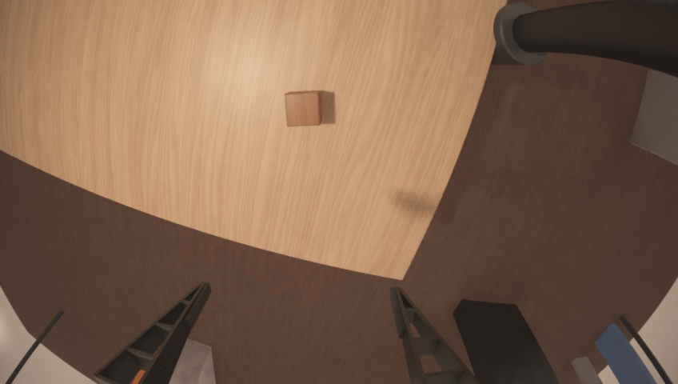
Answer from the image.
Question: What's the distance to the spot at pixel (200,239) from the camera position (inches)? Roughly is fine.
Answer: The distance from the camera to the spot at pixel (200,239) comes out to 47 in.

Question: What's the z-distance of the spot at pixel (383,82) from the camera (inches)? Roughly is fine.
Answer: Relative to the camera, the spot at pixel (383,82) sits at a depth of 13 in.

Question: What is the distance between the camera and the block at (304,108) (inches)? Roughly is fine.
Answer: The block at (304,108) appears at a camera distance of 12 in.

